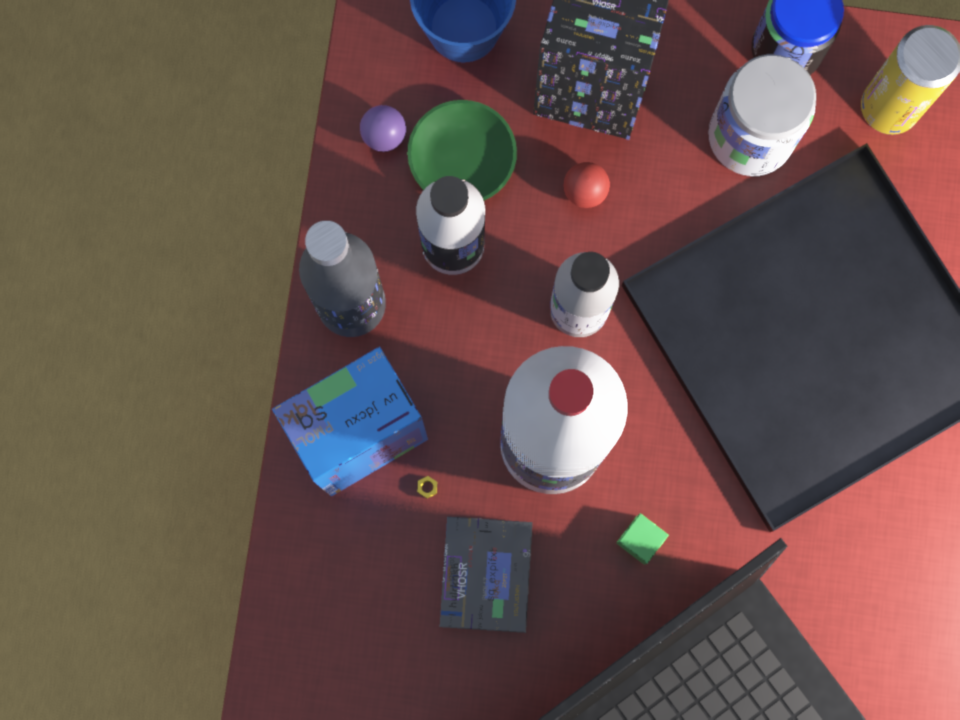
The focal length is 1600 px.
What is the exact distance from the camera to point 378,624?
135.2 centimetres

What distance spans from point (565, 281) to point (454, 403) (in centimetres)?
17.3

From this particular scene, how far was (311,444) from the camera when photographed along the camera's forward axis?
4.018 feet

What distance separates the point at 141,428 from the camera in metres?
2.190

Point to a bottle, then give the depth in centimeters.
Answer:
(451, 225), 126.9 centimeters

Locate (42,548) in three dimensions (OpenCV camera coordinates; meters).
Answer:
(-0.590, 0.254, 2.163)

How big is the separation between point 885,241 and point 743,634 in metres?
0.365

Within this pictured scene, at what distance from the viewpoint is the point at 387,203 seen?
4.631 feet

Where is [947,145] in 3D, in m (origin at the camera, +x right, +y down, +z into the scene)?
(0.414, -0.190, 1.420)

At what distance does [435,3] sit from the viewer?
1425 millimetres

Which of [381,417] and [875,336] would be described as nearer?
[381,417]

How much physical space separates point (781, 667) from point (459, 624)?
270 millimetres

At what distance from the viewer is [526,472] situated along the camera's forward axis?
49.49 inches

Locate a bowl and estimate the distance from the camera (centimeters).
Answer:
(463,146), 141.6 centimeters

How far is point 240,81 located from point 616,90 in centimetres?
107.8

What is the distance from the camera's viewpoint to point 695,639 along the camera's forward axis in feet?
4.390

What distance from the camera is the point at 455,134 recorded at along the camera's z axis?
1417mm

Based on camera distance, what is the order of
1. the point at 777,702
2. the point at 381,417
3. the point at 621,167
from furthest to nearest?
1. the point at 621,167
2. the point at 777,702
3. the point at 381,417

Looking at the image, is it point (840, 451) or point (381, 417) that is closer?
point (381, 417)
